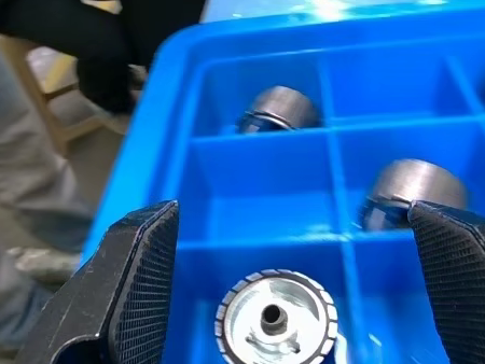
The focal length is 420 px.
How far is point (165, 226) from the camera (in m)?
0.091
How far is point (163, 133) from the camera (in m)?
0.144
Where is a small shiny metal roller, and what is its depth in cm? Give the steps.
Pixel: (281, 107)
Edge pixels: (247, 111), (313, 105)
Size in pixels = sqrt((313 - 247)**2 + (111 - 105)**2) = 66 px
True size ~ 2.6 cm
Depth = focal length * true size / size in pixels = 420 * 2.6 / 66 = 16.5 cm
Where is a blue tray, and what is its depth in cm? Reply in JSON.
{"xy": [275, 181], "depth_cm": 16.5}
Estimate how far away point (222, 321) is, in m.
0.122
